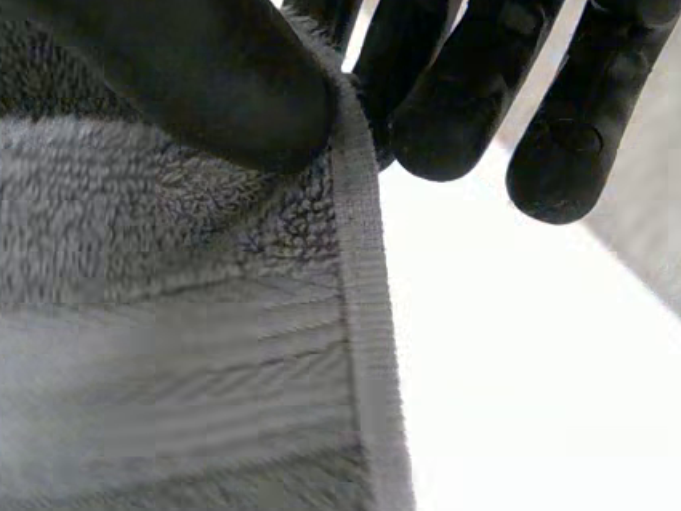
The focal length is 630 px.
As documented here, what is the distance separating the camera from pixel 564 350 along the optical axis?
459mm

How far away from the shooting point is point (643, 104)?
579 millimetres

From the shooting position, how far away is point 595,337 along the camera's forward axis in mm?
490

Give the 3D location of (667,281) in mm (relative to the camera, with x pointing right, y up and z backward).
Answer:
(308, -24, -587)

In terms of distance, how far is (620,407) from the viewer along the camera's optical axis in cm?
44.3

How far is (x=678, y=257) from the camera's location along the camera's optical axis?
1.894 feet

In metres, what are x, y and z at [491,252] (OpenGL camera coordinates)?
(0.120, 0.003, -0.503)

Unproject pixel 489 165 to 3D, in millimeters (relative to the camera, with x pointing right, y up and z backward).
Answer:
(145, 87, -606)

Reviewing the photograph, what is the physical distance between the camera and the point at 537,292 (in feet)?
1.625

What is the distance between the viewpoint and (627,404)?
448mm

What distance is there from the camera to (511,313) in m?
0.459

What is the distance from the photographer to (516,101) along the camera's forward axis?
659 mm

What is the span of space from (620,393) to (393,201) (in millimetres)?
217
